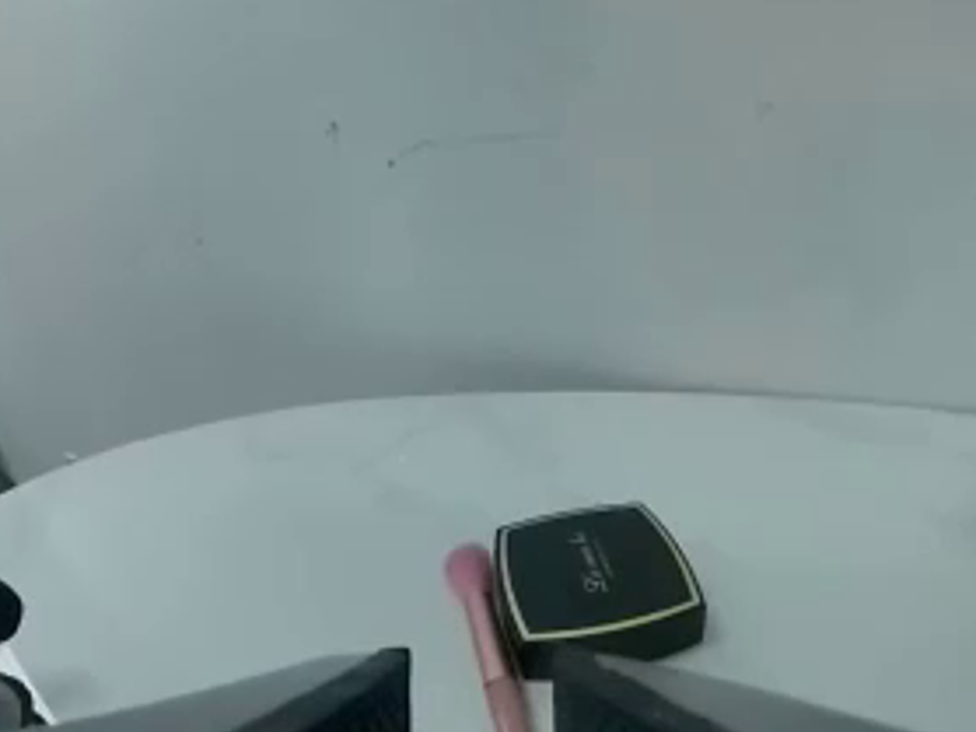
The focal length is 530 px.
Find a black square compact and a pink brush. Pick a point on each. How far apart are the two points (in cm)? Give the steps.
Black square compact: pixel (592, 579), depth ≈ 17.0 cm
Pink brush: pixel (498, 667), depth ≈ 15.7 cm
Gap in the image plane ≈ 4.0 cm
Depth gap = 17.0 - 15.7 = 1.3 cm
Straight-line distance = √(gap in the image plane² + depth gap²) = √(4.0² + 1.3²) = 4.2 cm
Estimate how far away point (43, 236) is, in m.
0.791
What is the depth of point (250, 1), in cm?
38.5
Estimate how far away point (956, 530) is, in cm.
17.2
